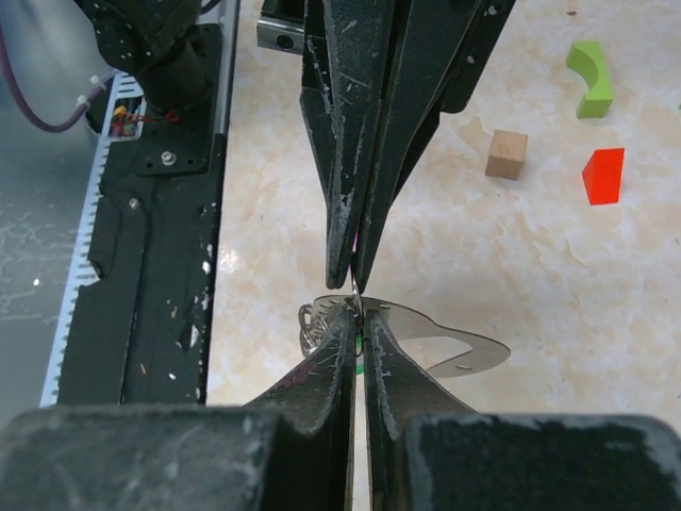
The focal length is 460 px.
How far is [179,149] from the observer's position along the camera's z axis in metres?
0.46

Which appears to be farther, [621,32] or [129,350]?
[621,32]

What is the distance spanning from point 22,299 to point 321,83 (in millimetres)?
390

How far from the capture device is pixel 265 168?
453mm

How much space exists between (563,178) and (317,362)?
383 millimetres

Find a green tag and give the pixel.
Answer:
(359,367)

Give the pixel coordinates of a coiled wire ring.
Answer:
(313, 325)

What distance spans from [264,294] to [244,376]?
7.0cm

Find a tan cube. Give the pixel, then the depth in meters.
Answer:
(508,154), 0.389 meters

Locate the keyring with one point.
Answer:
[442, 343]

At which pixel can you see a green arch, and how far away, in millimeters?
(591, 78), 434 millimeters

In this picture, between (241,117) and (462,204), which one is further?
(241,117)

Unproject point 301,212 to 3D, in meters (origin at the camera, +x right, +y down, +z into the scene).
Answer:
(-0.035, -0.039, 0.427)

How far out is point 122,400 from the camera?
14.67 inches

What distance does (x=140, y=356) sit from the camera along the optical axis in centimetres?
38.6

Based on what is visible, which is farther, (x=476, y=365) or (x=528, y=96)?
(x=528, y=96)

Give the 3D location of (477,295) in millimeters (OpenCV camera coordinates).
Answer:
(113, 33, 373)

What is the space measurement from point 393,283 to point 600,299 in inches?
6.68

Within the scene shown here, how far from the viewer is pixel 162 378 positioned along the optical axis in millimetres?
378

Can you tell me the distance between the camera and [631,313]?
350mm

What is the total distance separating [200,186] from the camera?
1.477ft

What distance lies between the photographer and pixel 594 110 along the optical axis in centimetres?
41.9
